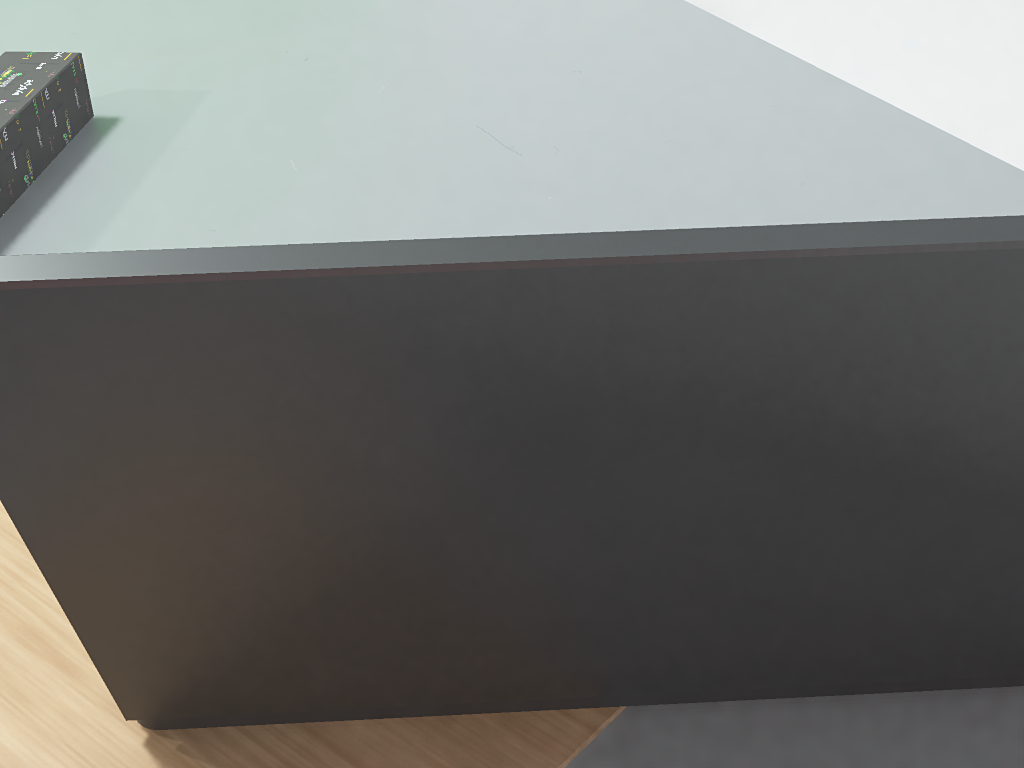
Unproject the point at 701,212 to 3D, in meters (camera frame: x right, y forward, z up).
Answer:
(0.094, 0.677, 0.085)

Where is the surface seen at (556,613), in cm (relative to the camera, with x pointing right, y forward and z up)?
(1.1, 35.0, -5.9)

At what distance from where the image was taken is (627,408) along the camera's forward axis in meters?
0.278

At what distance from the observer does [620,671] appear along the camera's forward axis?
0.380 m

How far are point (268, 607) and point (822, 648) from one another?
0.151m

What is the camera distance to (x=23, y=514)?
29.8cm

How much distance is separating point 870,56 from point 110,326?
2860 mm

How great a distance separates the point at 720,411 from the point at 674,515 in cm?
4.1

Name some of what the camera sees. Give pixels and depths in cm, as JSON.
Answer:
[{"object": "laptop", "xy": [525, 467], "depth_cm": 29.4}]

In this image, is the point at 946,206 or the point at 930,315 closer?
the point at 930,315

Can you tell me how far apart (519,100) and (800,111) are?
16.3 centimetres

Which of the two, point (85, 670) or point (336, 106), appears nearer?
point (85, 670)

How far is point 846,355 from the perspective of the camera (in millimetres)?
268

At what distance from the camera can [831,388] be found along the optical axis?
0.907 feet

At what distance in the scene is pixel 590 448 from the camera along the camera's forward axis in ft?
0.949

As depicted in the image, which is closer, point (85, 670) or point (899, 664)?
point (899, 664)

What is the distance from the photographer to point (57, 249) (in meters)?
0.657

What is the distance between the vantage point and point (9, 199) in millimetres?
694
